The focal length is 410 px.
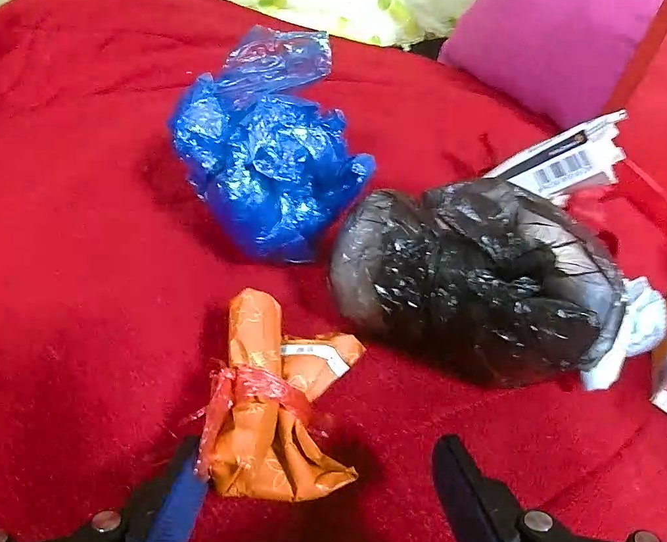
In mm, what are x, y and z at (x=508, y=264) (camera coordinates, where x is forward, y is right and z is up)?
(132, 61, 4)

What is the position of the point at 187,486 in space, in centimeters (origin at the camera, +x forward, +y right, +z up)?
(8.3, -3.6, -5.1)

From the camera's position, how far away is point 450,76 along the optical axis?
21.43 inches

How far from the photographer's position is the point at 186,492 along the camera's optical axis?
8.2cm

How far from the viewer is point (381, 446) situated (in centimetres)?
13.1

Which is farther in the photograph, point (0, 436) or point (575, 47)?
point (575, 47)

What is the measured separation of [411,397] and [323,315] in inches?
1.93

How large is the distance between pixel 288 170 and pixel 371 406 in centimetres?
10.1

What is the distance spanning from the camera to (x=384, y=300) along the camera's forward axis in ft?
0.49

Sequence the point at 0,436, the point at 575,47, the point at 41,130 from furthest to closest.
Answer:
the point at 575,47, the point at 41,130, the point at 0,436

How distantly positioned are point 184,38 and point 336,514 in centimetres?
44.6

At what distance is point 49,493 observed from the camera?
0.09 metres

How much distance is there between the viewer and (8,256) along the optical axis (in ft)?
0.48

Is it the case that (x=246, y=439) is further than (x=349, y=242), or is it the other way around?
(x=349, y=242)

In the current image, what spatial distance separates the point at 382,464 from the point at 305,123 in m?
0.14

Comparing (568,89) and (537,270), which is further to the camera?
(568,89)

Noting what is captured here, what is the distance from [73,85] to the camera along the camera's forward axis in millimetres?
272

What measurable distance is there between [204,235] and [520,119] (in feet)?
1.49

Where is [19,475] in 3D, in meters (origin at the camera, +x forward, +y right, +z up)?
(0.089, -0.103, -0.061)

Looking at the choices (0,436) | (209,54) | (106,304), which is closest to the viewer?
(0,436)

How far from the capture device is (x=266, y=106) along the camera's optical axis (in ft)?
0.56

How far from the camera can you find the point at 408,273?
0.472ft

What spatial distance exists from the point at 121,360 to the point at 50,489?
54 mm
